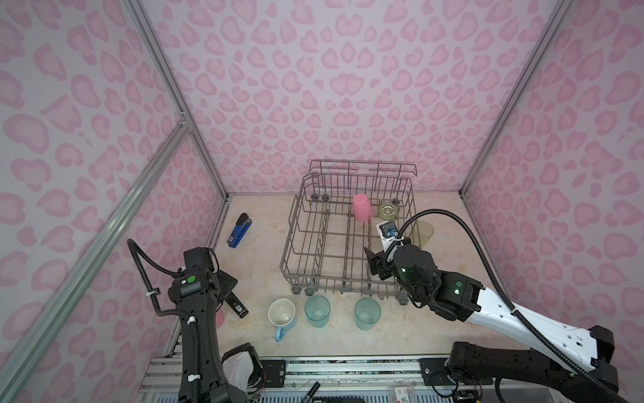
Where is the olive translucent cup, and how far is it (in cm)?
(425, 228), 98.4 cm
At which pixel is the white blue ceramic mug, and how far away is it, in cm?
(281, 313), 85.0 cm
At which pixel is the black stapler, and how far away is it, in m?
(238, 308), 0.843 m
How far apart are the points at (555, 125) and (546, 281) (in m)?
0.49
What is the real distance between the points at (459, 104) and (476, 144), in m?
0.22
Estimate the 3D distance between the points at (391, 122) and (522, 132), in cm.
46.0
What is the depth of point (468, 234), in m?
0.52
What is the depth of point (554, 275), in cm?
78.3
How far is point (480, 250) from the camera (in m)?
0.51
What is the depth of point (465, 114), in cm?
96.5
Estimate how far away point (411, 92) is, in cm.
91.1
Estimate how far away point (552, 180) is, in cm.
78.3
